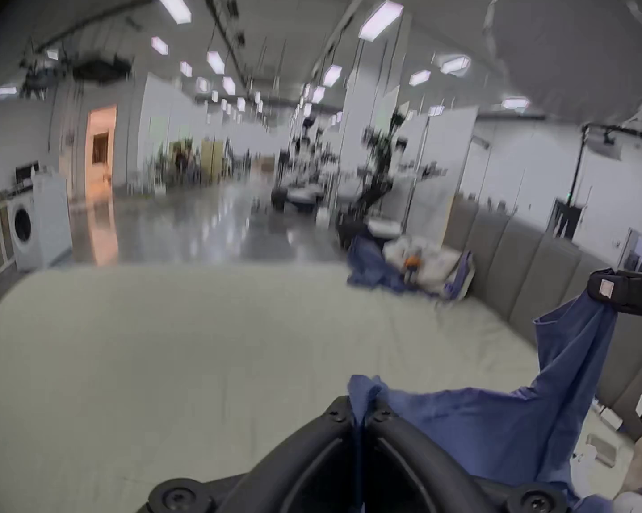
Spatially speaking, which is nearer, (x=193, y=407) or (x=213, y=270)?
(x=193, y=407)

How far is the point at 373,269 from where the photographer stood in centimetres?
94.5

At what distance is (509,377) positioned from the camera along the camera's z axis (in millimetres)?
457

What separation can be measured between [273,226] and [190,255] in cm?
130.1

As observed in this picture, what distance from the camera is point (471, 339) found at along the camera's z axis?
609 millimetres

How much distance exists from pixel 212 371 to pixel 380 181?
8.103ft

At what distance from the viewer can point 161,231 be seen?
2.855m

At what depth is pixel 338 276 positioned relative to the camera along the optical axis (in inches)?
37.17

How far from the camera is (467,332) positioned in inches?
25.19

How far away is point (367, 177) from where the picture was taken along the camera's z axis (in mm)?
2638

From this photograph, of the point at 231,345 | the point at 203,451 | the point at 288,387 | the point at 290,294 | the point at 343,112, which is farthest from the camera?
the point at 343,112

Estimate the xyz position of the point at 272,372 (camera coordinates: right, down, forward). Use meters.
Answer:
(-0.102, 0.226, 0.466)

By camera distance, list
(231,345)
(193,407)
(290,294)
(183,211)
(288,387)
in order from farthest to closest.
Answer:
(183,211) > (290,294) > (231,345) > (288,387) > (193,407)

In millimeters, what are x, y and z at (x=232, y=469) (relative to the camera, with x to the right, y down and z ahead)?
(-143, 295, 264)

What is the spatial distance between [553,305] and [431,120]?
3.140 meters

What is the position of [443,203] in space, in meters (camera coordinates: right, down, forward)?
(1.365, -0.641, 2.636)

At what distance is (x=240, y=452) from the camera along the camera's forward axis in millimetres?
295

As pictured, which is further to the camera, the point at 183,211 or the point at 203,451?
the point at 183,211

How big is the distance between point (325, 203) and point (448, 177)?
8.465 feet

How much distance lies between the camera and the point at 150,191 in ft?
16.554

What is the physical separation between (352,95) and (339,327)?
20.140 ft

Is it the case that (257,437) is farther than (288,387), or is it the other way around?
(288,387)

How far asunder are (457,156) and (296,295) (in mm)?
2525
